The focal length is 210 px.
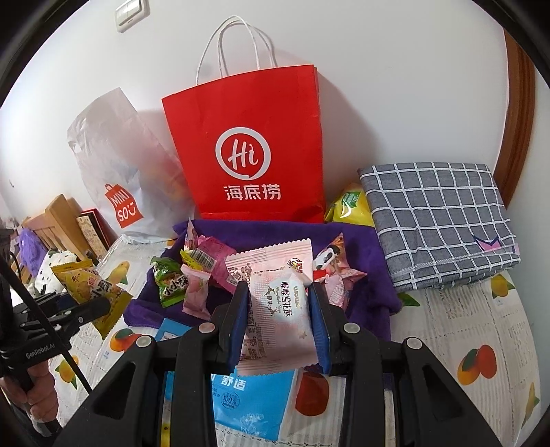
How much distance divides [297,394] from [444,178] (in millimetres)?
423

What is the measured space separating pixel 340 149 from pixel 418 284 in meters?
0.271

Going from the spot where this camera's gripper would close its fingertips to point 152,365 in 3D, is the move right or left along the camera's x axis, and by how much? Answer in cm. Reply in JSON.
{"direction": "left", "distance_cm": 4.7}

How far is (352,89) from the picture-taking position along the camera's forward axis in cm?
28.7

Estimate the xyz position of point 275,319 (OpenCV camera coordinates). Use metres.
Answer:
(-0.002, 0.044, 0.103)

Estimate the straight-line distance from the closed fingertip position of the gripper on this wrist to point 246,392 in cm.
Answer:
9.9

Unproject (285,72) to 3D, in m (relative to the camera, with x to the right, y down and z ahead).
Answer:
(0.007, -0.199, 0.205)

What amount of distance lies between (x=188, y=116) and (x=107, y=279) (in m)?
0.364

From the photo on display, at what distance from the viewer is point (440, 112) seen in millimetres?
266

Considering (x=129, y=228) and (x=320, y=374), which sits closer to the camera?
(x=320, y=374)

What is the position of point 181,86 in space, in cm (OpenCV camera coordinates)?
(-19.0, -28.6, 30.4)

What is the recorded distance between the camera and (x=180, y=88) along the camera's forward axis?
0.307 m

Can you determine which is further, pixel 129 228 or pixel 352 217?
pixel 129 228

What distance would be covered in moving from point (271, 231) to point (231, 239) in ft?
0.248

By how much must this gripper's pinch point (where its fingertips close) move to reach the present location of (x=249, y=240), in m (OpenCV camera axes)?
(-0.053, -0.026, 0.233)

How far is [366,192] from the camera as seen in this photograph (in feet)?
1.078

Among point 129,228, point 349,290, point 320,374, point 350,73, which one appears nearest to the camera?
point 320,374

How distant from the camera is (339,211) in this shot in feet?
1.124

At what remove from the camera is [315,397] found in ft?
0.562

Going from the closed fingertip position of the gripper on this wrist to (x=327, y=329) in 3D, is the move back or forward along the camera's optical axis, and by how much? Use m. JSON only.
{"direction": "back", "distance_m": 0.052}

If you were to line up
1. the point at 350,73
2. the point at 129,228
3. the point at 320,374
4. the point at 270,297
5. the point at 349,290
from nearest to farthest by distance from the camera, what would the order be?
the point at 270,297 → the point at 320,374 → the point at 349,290 → the point at 350,73 → the point at 129,228

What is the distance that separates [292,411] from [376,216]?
0.286m

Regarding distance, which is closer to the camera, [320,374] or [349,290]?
[320,374]

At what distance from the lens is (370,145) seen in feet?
1.138

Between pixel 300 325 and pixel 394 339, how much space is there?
183 millimetres

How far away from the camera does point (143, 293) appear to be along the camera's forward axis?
26.0 cm

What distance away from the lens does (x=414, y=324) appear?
0.211 m
